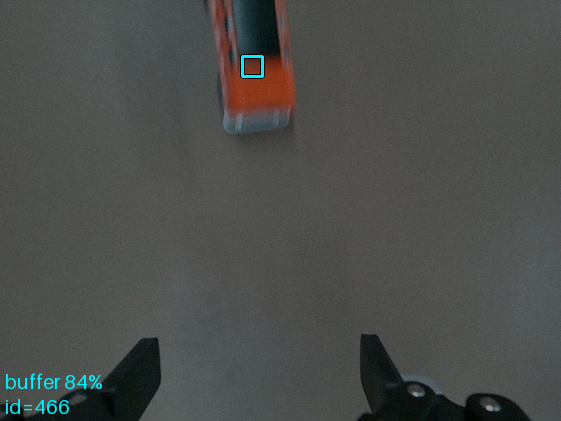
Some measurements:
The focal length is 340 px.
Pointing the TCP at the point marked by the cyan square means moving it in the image up.
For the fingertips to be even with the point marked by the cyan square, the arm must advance 6.4 cm.
